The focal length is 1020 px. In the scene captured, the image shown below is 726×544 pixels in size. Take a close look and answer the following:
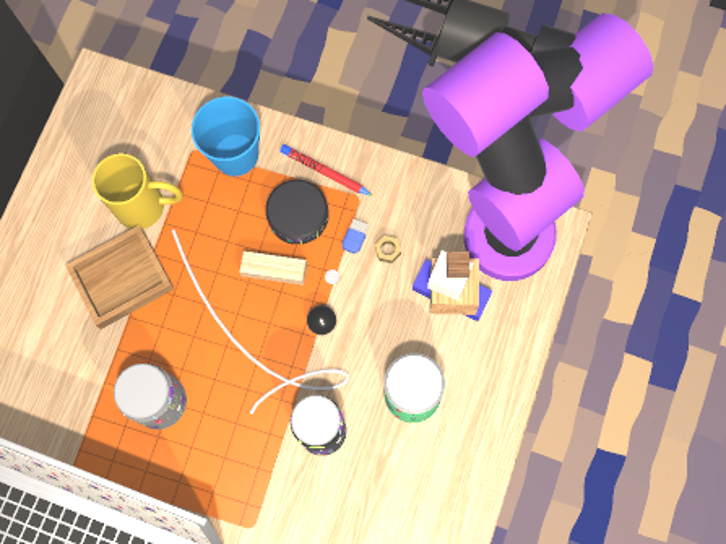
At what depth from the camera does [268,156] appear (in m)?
1.440

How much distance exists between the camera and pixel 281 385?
4.433 feet

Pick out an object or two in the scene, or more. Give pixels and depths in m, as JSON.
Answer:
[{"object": "mug", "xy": [124, 184], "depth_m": 1.416}, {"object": "cup", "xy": [228, 135], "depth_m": 1.440}, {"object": "can", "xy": [298, 211], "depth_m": 1.378}]

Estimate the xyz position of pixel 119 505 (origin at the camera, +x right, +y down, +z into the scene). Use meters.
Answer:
(-0.292, 0.280, 1.235)

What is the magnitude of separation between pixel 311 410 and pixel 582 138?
47.62 inches

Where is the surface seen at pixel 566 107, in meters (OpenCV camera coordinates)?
(0.227, -0.184, 1.139)

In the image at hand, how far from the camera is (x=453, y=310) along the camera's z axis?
1329mm

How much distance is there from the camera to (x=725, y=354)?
207.6cm

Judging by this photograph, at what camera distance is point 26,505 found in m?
1.315

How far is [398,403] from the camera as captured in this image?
1.239 meters

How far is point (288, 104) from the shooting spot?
2.236m

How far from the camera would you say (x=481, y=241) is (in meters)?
1.365
